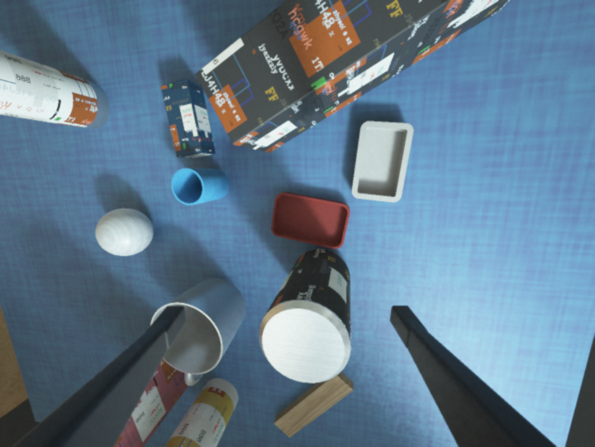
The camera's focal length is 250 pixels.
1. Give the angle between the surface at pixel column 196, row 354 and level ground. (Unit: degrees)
87
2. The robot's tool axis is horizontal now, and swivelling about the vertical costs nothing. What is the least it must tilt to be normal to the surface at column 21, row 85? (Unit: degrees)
0
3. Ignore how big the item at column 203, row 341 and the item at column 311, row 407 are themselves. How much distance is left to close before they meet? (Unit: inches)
4.8
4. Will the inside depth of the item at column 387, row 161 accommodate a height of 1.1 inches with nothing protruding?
No
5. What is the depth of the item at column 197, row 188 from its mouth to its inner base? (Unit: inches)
2.0
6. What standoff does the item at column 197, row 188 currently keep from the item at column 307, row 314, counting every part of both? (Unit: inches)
4.4
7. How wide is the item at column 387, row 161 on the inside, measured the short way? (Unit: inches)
1.4
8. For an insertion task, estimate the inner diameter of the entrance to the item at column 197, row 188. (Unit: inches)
1.3
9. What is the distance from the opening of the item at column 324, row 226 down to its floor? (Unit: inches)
0.4
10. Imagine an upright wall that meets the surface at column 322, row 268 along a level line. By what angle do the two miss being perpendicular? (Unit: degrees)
90
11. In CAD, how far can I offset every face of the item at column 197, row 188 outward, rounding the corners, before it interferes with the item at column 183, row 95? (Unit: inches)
0.6
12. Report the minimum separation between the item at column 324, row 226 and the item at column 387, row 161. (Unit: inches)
0.5
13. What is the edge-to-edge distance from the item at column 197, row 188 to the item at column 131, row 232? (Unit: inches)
2.9
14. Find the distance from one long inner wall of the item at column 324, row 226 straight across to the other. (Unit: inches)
1.7
